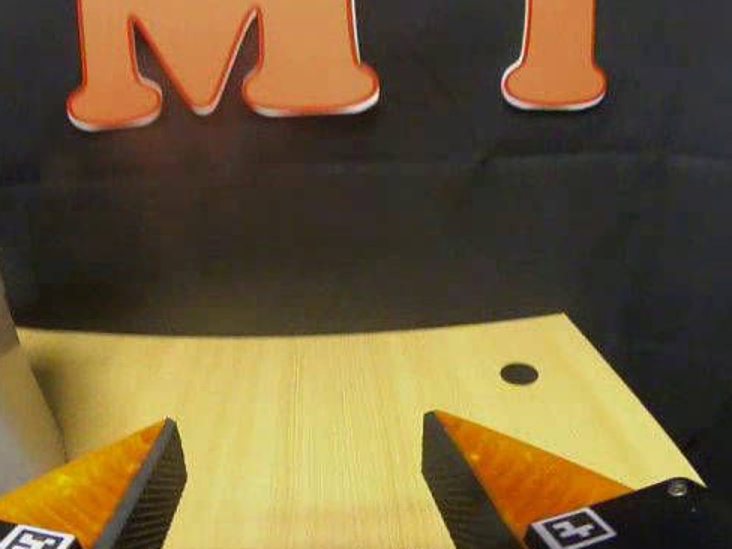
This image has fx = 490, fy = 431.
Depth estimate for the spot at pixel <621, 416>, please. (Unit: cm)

The depth is 56.4 centimetres.

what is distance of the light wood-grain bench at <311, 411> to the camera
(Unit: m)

About 0.584 metres.

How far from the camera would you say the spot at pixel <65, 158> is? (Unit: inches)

Approximately 20.2 inches.

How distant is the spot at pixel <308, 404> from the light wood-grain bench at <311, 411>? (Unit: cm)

The distance is about 1.5 centimetres.

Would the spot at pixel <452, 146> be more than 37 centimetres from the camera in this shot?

yes

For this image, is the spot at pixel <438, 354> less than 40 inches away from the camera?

yes

